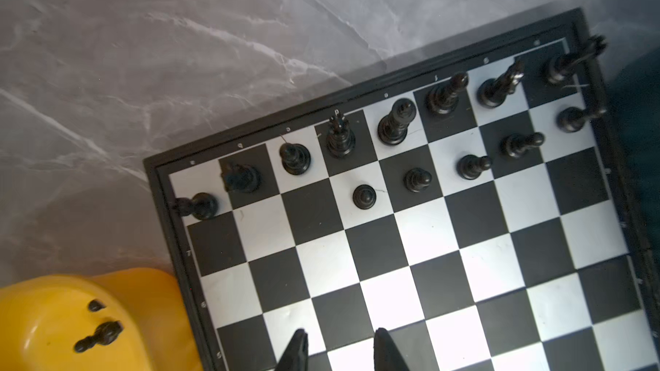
Bucketing x into two bins where bin 0 is the left half, which does the glossy black pawn near x=99, y=335 fall in, column 1 or column 0?
[A] column 1
[B] column 0
Answer:
[B] column 0
Mirror this picture across its vertical midline: is the glossy black pawn near x=99, y=335 now left or right of centre?
[A] right
[B] left
Answer:
[A] right
